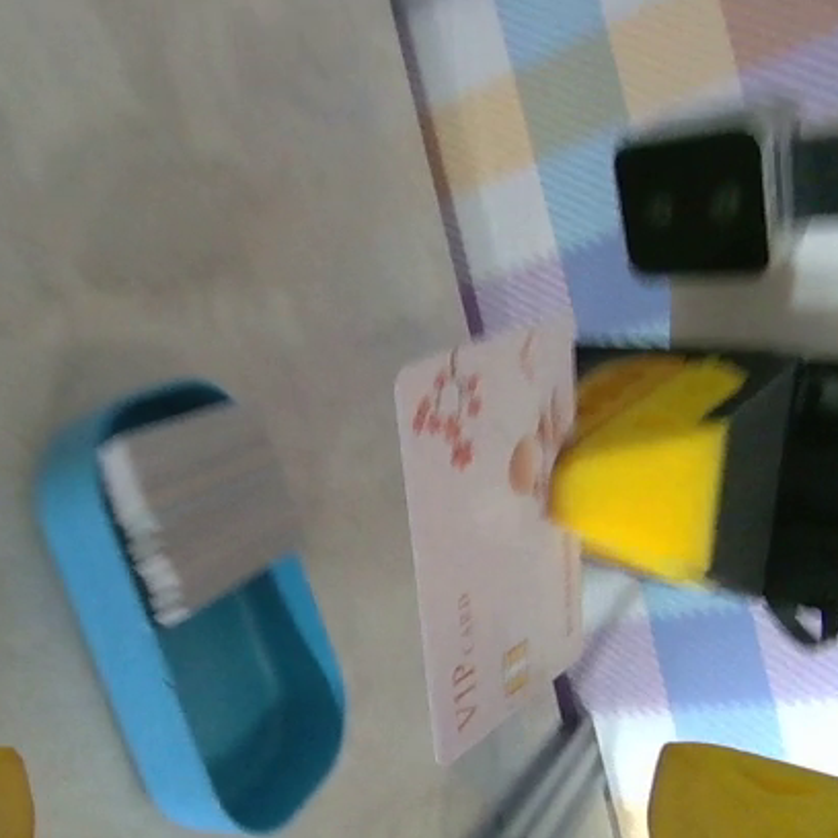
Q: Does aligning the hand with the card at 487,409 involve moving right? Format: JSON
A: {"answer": true}
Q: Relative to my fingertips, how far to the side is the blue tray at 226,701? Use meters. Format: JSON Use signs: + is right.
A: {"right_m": -0.049}
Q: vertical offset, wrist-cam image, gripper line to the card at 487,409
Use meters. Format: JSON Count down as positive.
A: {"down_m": -0.016}
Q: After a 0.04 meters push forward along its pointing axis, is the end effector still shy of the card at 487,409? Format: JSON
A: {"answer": true}
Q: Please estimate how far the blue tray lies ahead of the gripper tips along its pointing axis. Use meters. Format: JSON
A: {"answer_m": 0.227}
